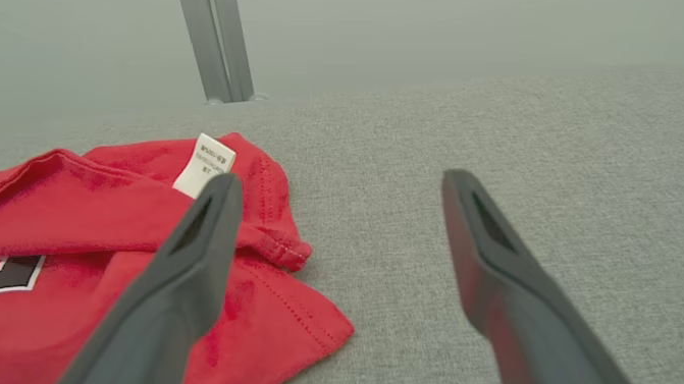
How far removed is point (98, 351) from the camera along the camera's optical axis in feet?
0.23

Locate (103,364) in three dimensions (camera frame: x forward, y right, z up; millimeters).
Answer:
(68, -32, -23)

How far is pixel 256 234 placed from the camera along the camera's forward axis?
0.24 m

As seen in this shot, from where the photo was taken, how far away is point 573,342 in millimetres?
71

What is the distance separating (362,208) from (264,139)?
0.11 m

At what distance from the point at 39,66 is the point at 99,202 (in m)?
0.56

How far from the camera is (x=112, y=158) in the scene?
29.1 centimetres

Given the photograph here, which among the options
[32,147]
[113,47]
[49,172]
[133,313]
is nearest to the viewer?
[133,313]

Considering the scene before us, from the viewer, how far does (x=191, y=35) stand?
2.256ft

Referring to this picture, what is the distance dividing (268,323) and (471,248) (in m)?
0.14

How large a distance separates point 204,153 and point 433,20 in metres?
0.52

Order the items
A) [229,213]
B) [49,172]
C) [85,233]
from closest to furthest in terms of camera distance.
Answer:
[229,213] < [85,233] < [49,172]

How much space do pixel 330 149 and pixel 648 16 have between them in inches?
23.00

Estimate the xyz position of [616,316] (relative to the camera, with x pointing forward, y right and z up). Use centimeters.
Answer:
(22.8, 11.9, -5.4)

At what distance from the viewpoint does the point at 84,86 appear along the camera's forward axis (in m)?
0.72

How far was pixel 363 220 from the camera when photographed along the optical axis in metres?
0.28

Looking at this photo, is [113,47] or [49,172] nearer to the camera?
[49,172]

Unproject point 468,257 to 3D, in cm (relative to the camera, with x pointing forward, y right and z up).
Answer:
(9.0, 2.2, -1.1)

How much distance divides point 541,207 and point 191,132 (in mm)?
259

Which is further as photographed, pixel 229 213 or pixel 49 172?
pixel 49 172

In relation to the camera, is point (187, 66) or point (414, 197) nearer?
point (414, 197)

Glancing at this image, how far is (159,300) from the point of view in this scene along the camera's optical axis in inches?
3.11

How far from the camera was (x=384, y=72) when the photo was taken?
0.72m
